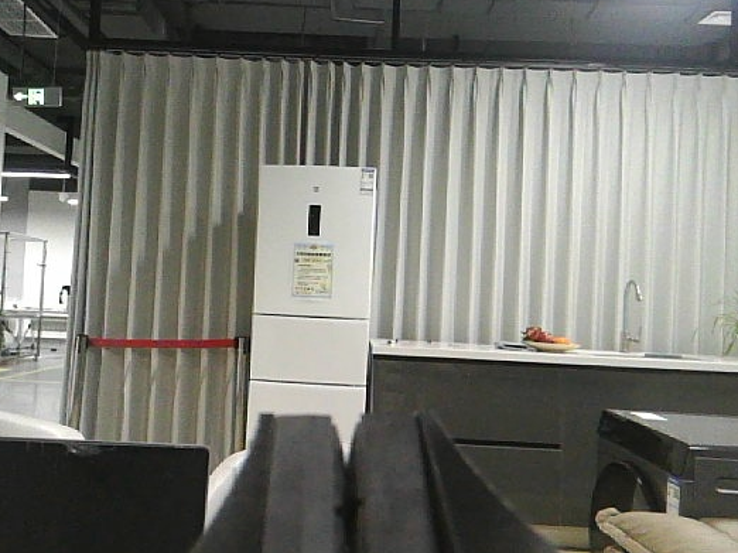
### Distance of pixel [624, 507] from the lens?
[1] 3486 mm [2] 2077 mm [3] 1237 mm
2

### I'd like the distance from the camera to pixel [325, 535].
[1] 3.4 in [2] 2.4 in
1

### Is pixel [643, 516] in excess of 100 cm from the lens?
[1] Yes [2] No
1

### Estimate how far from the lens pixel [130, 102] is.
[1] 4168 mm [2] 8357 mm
1

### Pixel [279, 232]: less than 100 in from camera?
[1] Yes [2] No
2

